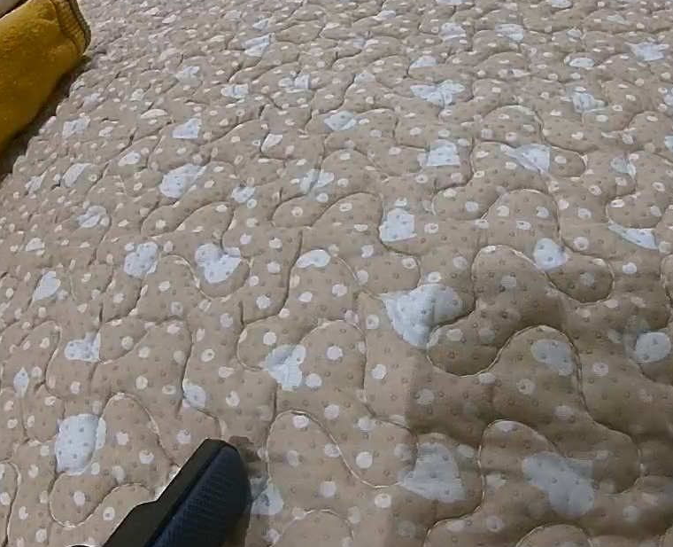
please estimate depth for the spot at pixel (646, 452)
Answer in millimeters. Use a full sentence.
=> The distance between the lens and the spot at pixel (646, 452) is 91mm.
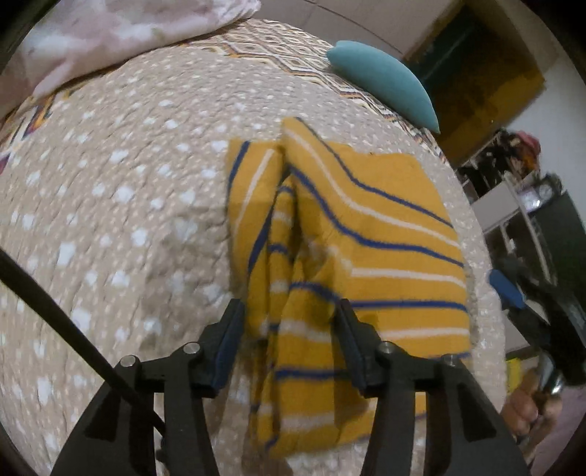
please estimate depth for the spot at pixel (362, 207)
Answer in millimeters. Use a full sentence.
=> The distance between the lens and the spot at pixel (362, 207) is 132mm.
